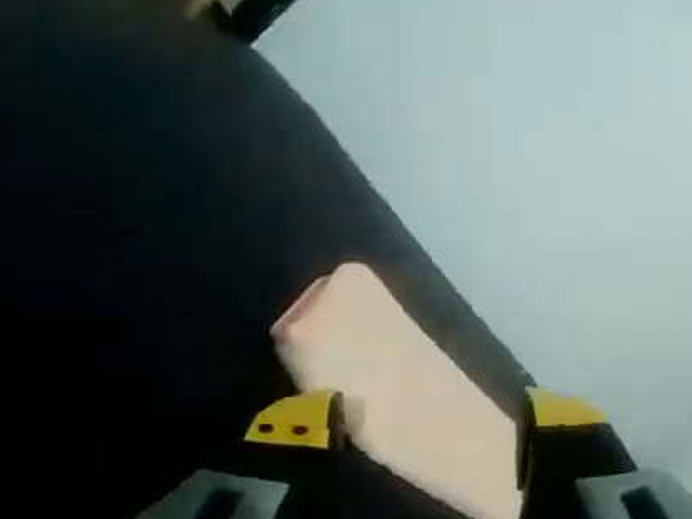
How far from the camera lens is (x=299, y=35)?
56.3cm

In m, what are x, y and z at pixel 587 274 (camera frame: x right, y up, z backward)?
(0.460, -0.035, -0.564)

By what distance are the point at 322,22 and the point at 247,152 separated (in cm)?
41.5

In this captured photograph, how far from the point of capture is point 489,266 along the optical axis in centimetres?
61.3

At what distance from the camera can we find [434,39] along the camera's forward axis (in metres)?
0.509

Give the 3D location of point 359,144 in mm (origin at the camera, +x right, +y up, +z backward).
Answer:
(19, 203, -605)

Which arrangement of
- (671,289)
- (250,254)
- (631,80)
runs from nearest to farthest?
(250,254) < (631,80) < (671,289)

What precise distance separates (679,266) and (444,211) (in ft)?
1.776

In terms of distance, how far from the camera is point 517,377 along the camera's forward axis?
564mm

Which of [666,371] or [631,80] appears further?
[666,371]

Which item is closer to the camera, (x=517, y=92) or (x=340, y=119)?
(x=517, y=92)

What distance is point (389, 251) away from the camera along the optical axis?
0.452m

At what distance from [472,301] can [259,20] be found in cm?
68.7

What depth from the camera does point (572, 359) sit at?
0.627 meters

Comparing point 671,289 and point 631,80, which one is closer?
point 631,80

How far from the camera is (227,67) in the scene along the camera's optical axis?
383mm

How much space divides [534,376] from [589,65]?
65.0cm

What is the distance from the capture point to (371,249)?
1.322ft

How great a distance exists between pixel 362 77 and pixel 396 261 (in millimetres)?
341

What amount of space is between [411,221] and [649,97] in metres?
0.534

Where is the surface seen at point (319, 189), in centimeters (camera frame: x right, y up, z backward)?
(-3.1, 7.8, -39.2)

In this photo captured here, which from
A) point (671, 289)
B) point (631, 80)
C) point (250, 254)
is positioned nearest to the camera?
point (250, 254)

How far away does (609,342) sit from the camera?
1.941ft
